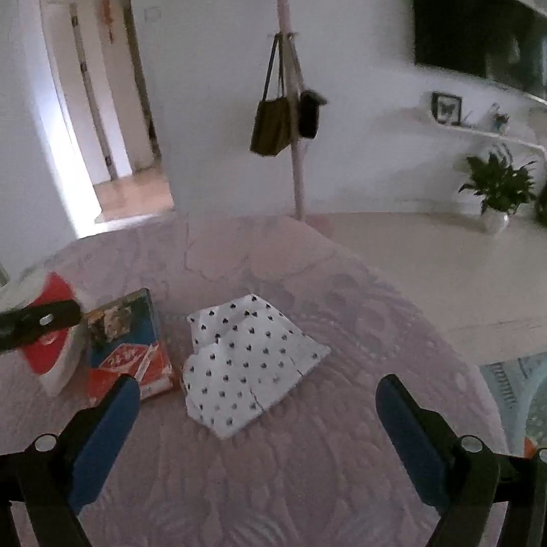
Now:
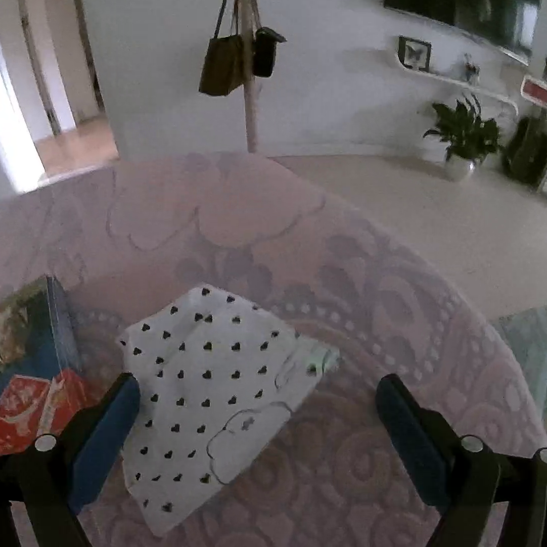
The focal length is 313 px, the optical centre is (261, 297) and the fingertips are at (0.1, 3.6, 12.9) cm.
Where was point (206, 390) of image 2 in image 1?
[247, 357]
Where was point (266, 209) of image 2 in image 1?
[295, 256]
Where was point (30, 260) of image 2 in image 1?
[125, 282]
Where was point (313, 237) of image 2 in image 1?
[324, 274]
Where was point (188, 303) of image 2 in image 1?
[242, 303]
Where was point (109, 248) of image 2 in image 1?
[186, 278]
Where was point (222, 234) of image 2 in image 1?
[264, 272]
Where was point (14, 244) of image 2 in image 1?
[110, 270]
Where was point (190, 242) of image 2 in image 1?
[242, 276]
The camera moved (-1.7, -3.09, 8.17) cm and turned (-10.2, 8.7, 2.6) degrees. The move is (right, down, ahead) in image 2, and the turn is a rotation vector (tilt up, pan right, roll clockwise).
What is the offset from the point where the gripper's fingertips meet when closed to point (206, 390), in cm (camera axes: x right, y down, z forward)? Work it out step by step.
In image 1: (247, 357)
Lens distortion: small
Corrected for the turn = (247, 357) rotated by (10.2, -8.7, -2.6) degrees = (201, 303)
Shift in y = 303 − 390 = -87 px
Pixels from centre = 303 − 297 = 6 px
Depth = (focal length × move down − pixels from centre × move ahead) ÷ shift = (313 × (-3.09) − 6 × 8.17) ÷ (-87) = (-967.17 − 49.02) ÷ (-87) = -1016.19 ÷ (-87) = 11.7 cm
Right of the camera = (x − centre x) × depth ÷ focal length = (206 − 261) × 11.7 ÷ 313 = -2.1 cm
Down from the camera = (y − centre y) × depth ÷ focal length = (390 − 297) × 11.7 ÷ 313 = 3.5 cm
Offset = (right, down, depth) − fingertips = (-2.1, 3.5, 11.7) − (0.1, 3.6, 12.9) = (-2.2, -0.1, -1.2) cm
Between the fingers? maybe
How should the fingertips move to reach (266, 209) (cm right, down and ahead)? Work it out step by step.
In image 1: (295, 256)
Lens distortion: small
Corrected for the turn = (295, 256) rotated by (10.2, -8.7, -2.6) degrees = (244, 197)
Shift in x = 244 − 266 = -22 px
Pixels from centre = 244 − 261 = -17 px
Depth = (focal length × move right − pixels from centre × move ahead) ÷ shift = (313 × (-1.7) − (-17) × 8.17) ÷ (-22) = (-532.1 − (-138.89)) ÷ (-22) = -393.21 ÷ (-22) = 17.9 cm
Right of the camera ≈ 0.3 cm
Down from the camera ≈ -5.2 cm
Offset = (right, down, depth) − fingertips = (0.3, -5.2, 17.9) − (0.1, 3.6, 12.9) = (0.2, -8.8, 5.0) cm
Between the fingers? no
